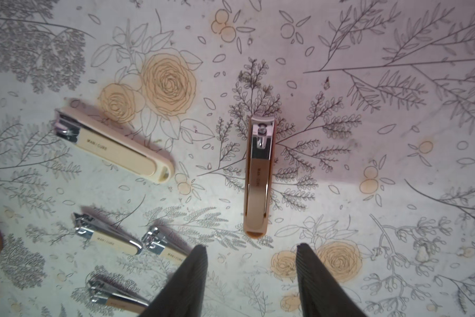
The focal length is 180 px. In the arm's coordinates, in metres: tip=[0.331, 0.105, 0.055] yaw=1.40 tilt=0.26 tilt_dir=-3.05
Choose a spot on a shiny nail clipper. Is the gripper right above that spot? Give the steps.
Shiny nail clipper: pixel (261, 139)
Spot straight below the gripper: (255, 217)
Gap right in the picture ≈ 0.004 m
Gap up in the picture ≈ 0.055 m
Picture right, in the arm's axes = (cos(yaw), sin(yaw)) = (cos(1.40), sin(1.40)) = (0.170, 0.985)
Picture up, in the arm's axes = (-sin(yaw), cos(yaw)) = (-0.985, 0.170)
Move = gap right × picture right + gap up × picture up = 0.004 × (0.170, 0.985) + 0.055 × (-0.985, 0.170) = (-0.053, 0.013) m
New position = tip + move = (0.331, 0.105) + (-0.053, 0.013) = (0.278, 0.118) m
Distance to move = √((-0.053)² + 0.013²) = 0.055 m
Lined up (within 0.02 m)? 0.055 ≥ 0.02, so no
